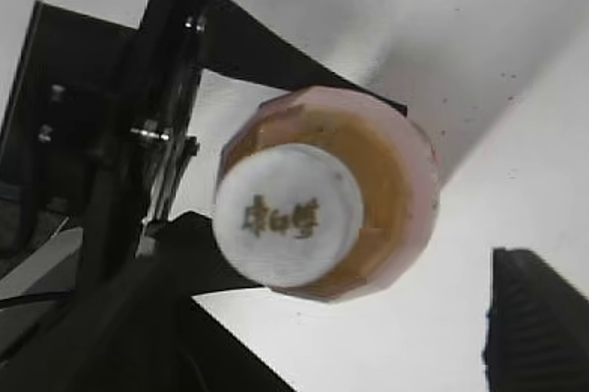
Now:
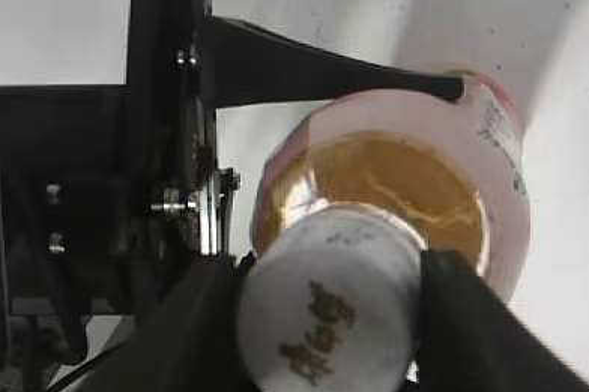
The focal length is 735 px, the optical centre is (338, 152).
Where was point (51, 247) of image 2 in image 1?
[41, 135]
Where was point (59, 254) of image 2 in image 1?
[44, 144]
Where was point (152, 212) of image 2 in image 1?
[130, 134]
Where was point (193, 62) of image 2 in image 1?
[198, 28]
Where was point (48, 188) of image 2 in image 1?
[54, 87]
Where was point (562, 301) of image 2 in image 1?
[441, 349]
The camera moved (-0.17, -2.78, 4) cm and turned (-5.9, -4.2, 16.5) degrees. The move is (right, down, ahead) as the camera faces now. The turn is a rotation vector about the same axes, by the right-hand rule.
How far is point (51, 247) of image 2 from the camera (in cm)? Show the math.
Same point in image 1: (41, 135)
Lens distortion: small
With the camera's turn undone = (41, 135) rotated by (5.9, 4.2, -16.5) degrees = (97, 137)
Shift in y = 137 − 247 = -110 px
Pixels from centre = 137 − 152 = -15 px
Depth = (focal length × move down − pixels from centre × move ahead) ÷ shift = (735 × (-2.78) − (-15) × 4) ÷ (-110) = (-2043.3 − (-60)) ÷ (-110) = -1983.3 ÷ (-110) = 18.0 cm
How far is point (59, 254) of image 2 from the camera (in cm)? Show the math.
Same point in image 1: (44, 144)
Lens distortion: small
With the camera's turn undone = (44, 144) rotated by (5.9, 4.2, -16.5) degrees = (103, 145)
Shift in y = 145 − 254 = -109 px
Pixels from centre = 145 − 152 = -7 px
Depth = (focal length × move down − pixels from centre × move ahead) ÷ shift = (735 × (-2.78) − (-7) × 4) ÷ (-109) = (-2043.3 − (-28)) ÷ (-109) = -2015.3 ÷ (-109) = 18.5 cm
